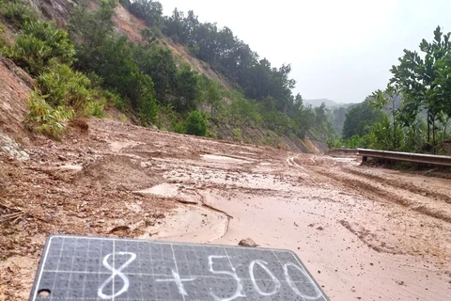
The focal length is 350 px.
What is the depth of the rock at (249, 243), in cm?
342.6
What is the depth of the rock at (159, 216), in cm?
405.3
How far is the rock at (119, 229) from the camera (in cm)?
350.7
